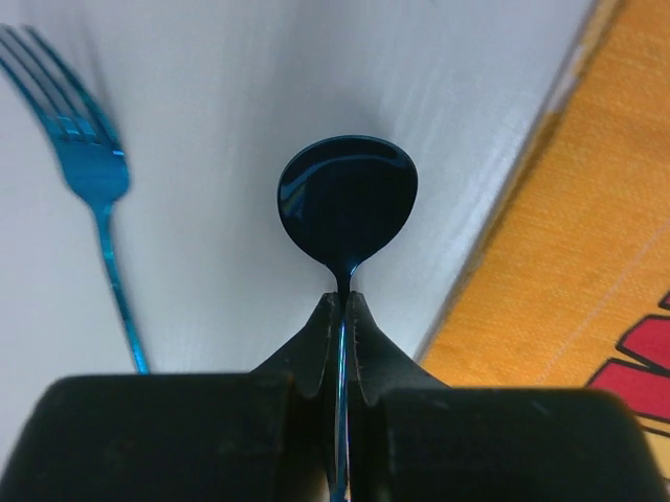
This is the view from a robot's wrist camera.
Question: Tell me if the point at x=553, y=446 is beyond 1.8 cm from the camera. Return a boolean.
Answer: True

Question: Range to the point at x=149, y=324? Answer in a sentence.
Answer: Measured from the camera, the point at x=149, y=324 is 16.7 cm away.

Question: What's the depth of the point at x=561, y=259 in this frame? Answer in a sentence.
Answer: The depth of the point at x=561, y=259 is 13.7 cm.

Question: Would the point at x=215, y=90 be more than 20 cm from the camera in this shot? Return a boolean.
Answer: False

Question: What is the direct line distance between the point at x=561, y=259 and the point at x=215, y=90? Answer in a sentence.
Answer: The 3D distance between the point at x=561, y=259 and the point at x=215, y=90 comes to 12.4 cm.

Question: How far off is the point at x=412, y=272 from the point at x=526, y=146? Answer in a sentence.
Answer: Measured point to point, the point at x=526, y=146 and the point at x=412, y=272 are 5.4 cm apart.

